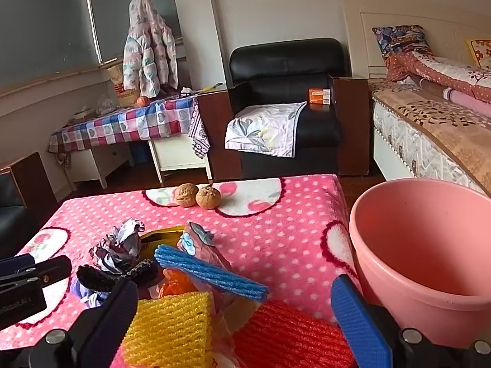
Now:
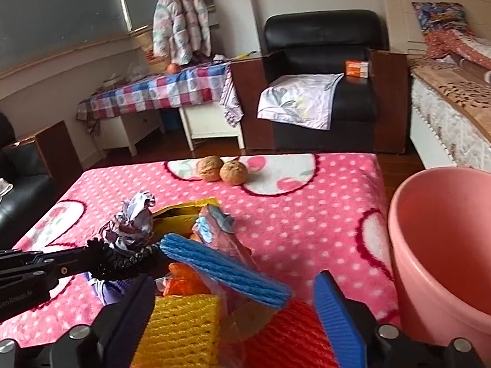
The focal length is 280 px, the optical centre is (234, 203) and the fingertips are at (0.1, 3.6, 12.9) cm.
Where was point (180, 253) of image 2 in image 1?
[172, 260]
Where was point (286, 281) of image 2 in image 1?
[263, 284]
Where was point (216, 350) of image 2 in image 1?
[210, 338]
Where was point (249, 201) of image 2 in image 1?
[223, 222]
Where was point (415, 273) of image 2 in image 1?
[374, 265]
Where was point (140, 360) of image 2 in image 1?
[141, 355]
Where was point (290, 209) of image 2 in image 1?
[261, 227]
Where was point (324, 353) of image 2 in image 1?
[302, 337]
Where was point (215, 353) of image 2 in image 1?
[209, 340]
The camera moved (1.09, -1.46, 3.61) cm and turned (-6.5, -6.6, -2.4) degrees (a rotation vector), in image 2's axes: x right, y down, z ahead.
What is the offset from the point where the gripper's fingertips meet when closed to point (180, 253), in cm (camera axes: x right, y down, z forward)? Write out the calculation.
Match in image 1: (172, 260)
Lens distortion: small
Corrected for the turn = (172, 260) rotated by (6.5, 6.6, 2.4) degrees = (204, 225)
Disparity in y = 225 - 253 = -28 px
Pixels from centre = 225 - 203 = 22 px
Depth = (focal length · move down - pixels from centre · move ahead) / disparity = (280 · (-1.46) - 22 · 3.61) / (-28) = (-408.8 - 79.42) / (-28) = -488.22 / (-28) = 17.4 cm
Right of the camera ≈ -3.5 cm
Down from the camera ≈ 3.2 cm
Offset = (right, down, depth) - fingertips = (-3.5, 3.2, 17.4) - (0.1, 3.6, 12.9) = (-3.6, -0.4, 4.5) cm
Between the fingers? no
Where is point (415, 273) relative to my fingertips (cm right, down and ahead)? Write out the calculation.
Match in image 1: (374, 265)
Lens distortion: too large to triangulate
Estimated depth ≈ 16.6 cm
Right of the camera ≈ 13.0 cm
Down from the camera ≈ 5.0 cm
Offset = (right, down, depth) - fingertips = (13.0, 5.0, 16.6) - (0.1, 3.6, 12.9) = (12.9, 1.4, 3.7) cm
Between the fingers? no
